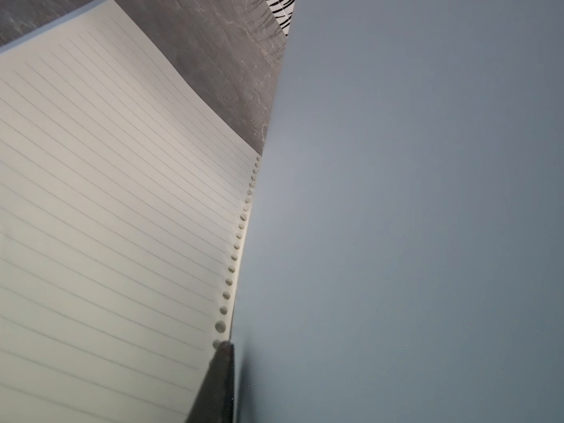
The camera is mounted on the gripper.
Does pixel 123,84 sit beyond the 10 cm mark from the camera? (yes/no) Yes
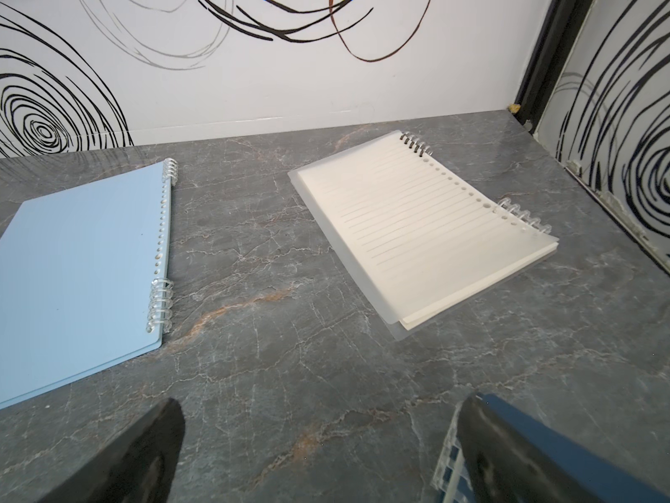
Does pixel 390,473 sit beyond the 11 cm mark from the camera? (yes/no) Yes
